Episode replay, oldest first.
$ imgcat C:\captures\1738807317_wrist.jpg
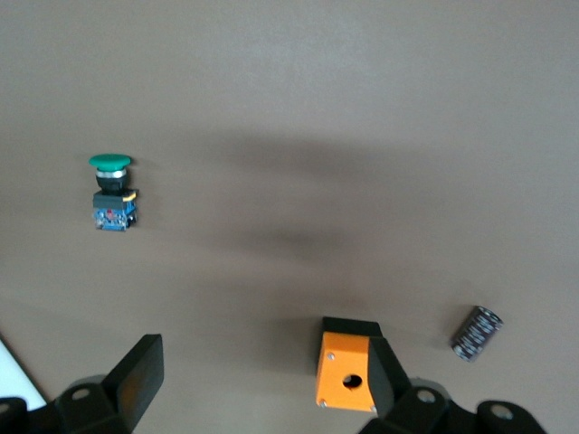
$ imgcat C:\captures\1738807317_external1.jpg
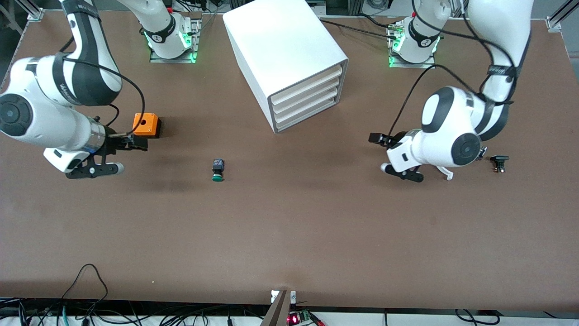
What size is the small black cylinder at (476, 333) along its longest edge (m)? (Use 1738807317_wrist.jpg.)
Along its longest axis, the small black cylinder at (476, 333) measures 0.067 m.
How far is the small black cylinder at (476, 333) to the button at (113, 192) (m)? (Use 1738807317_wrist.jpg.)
The segment joining the small black cylinder at (476, 333) and the button at (113, 192) has a length of 0.437 m.
